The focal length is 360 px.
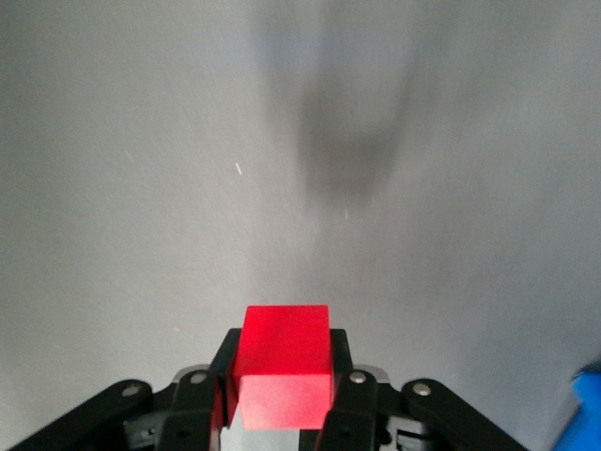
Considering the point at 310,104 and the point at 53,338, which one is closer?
the point at 310,104

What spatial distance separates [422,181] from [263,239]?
0.336 ft

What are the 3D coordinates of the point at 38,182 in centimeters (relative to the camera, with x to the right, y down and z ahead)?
(-15.9, -2.7, 21.7)

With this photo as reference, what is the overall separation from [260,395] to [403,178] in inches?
5.53

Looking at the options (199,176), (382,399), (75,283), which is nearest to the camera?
(382,399)

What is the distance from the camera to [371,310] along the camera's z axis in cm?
25.9

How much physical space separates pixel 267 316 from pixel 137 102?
134 mm

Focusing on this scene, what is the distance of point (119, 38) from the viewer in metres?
0.177

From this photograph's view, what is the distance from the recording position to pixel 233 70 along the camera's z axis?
183 mm

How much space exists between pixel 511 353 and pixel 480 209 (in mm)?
134

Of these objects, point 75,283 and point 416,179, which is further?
point 75,283

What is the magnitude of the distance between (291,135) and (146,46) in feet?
0.277

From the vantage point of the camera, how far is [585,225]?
8.69 inches

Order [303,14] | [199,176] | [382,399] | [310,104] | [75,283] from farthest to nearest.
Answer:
1. [75,283]
2. [199,176]
3. [310,104]
4. [303,14]
5. [382,399]

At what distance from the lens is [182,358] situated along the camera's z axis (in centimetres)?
29.0

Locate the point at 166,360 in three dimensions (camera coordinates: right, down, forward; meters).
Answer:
(-0.110, 0.107, 0.291)

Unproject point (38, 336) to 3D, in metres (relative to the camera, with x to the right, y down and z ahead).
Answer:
(-0.208, 0.086, 0.283)

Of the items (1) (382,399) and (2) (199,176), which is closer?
(1) (382,399)

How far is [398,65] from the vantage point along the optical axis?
18.0 centimetres

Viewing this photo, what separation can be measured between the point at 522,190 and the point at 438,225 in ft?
0.168

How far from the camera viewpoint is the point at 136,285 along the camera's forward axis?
0.833ft

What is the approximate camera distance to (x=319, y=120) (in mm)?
194

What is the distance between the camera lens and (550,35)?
0.562 feet
